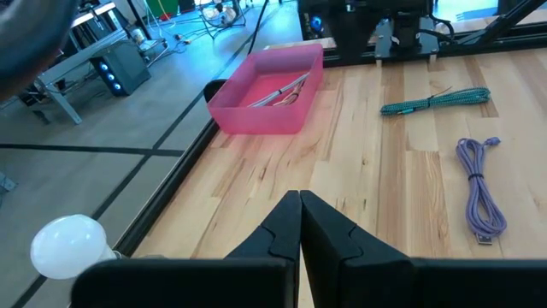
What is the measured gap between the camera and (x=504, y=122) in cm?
40.5

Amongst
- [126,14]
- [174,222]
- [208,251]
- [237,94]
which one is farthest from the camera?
[126,14]

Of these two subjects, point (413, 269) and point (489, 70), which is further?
point (489, 70)

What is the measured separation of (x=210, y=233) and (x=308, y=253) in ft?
1.094

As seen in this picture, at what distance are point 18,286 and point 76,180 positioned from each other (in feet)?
2.704

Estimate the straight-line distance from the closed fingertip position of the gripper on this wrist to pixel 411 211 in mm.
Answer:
283

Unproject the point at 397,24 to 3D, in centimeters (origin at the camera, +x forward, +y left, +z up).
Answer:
(57.4, -25.6, 27.6)

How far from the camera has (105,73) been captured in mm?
3129

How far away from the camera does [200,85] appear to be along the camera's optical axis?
2961 mm

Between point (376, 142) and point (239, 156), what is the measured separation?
0.780ft

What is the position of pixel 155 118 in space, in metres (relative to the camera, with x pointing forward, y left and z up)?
(2.615, 1.139, 0.363)

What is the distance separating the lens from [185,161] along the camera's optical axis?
515 mm

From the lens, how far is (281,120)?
1.630 ft

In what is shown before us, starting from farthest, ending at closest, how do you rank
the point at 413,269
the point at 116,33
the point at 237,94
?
the point at 116,33 → the point at 237,94 → the point at 413,269

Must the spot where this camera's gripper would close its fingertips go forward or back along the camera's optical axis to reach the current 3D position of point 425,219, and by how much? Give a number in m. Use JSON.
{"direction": "forward", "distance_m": 0.218}

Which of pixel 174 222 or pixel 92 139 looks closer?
pixel 174 222

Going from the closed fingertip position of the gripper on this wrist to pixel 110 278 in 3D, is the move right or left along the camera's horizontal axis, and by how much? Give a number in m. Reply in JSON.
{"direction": "left", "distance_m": 0.031}

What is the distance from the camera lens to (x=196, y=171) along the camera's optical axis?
510mm

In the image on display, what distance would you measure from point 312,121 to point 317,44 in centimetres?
22.6

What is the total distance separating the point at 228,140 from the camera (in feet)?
1.824

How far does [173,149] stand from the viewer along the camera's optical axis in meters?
2.117

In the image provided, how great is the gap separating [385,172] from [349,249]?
36.2cm

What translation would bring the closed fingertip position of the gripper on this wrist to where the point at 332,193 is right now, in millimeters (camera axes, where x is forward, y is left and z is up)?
(282, -71, -33)

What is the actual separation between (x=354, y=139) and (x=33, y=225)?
7.406ft

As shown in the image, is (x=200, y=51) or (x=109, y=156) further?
(x=200, y=51)

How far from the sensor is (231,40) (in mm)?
3839

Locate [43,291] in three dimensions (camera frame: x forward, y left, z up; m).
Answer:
(1.409, 1.193, -0.690)
